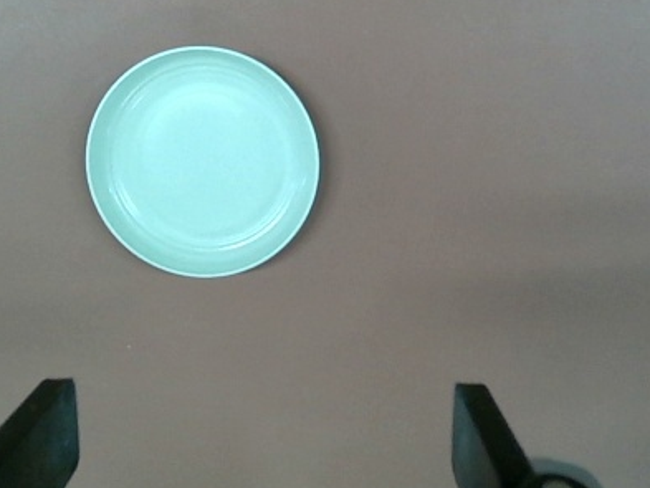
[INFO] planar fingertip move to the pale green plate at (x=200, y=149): 84 mm to the left and 26 mm up
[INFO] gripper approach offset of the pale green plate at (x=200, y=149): 405 mm
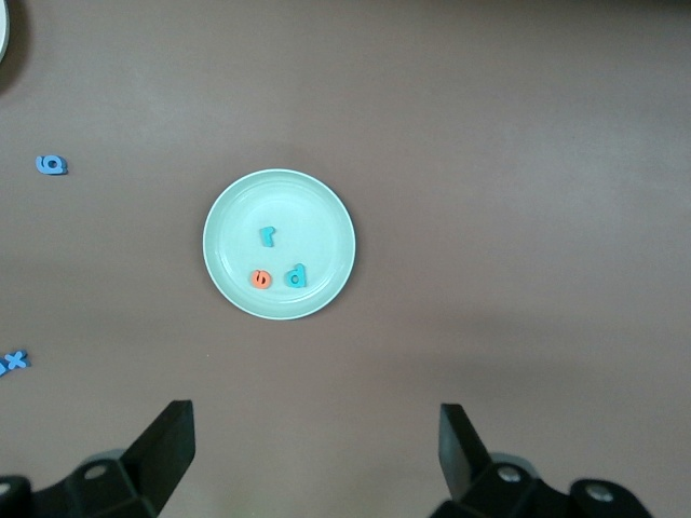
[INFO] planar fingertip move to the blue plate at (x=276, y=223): 81 mm to the left and 62 mm up
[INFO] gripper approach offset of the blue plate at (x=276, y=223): 408 mm
